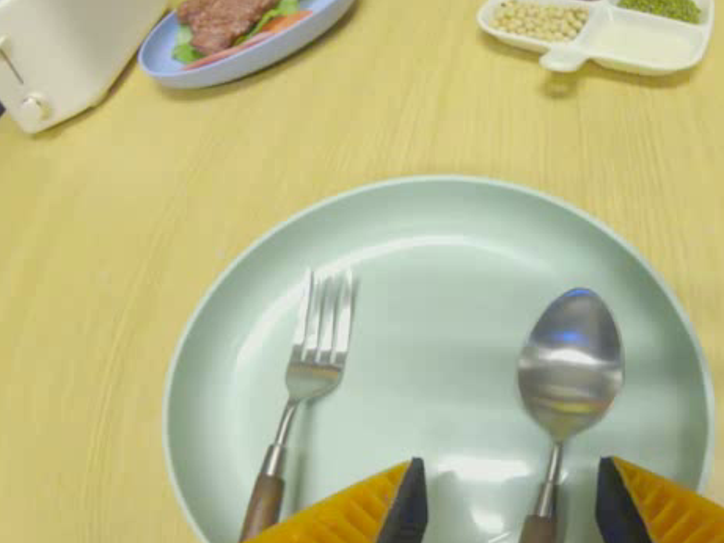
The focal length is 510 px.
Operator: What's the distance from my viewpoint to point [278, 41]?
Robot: 31.8 centimeters.
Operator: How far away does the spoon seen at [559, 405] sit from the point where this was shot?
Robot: 15.9 centimeters.
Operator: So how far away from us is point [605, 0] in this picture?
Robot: 28.2 centimeters.
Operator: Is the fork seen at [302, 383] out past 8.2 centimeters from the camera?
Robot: Yes.
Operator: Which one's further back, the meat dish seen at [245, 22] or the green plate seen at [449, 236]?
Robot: The meat dish.
